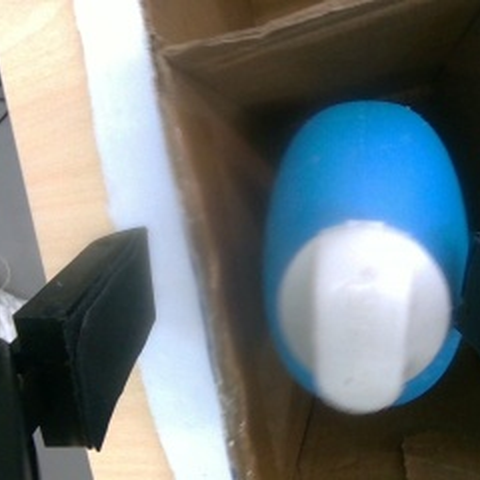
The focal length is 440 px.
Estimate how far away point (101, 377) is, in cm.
7.6
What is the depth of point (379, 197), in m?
0.093
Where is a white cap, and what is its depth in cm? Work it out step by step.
Location: (365, 305)
Edges: (300, 251), (420, 371)
Size in pixels = √((420 − 300)² + (371 − 251)²) = 170 px
True size ≈ 3.2 cm
Distance = focal length × true size ÷ size in pixels = 440 × 3.2 ÷ 170 = 8.3 cm
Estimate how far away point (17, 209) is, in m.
1.125
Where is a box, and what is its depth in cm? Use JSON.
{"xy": [263, 59], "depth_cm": 12.7}
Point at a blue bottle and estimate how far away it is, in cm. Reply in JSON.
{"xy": [365, 243], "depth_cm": 8.1}
